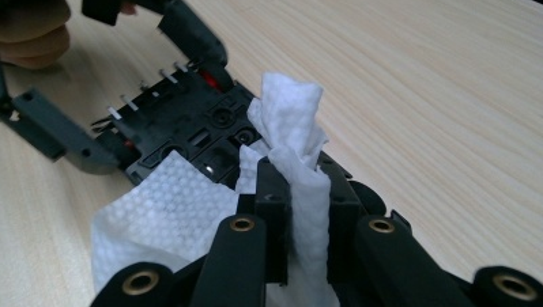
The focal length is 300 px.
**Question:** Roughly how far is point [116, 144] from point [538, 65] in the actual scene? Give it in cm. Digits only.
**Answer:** 31.5

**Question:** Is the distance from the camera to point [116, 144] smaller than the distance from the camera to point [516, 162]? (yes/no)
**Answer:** Yes.

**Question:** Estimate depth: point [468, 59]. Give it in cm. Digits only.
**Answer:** 24.3

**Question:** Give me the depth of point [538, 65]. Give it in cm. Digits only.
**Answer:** 24.5

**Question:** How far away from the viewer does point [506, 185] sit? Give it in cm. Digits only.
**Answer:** 16.9

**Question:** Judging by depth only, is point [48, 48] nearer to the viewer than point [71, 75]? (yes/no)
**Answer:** Yes.

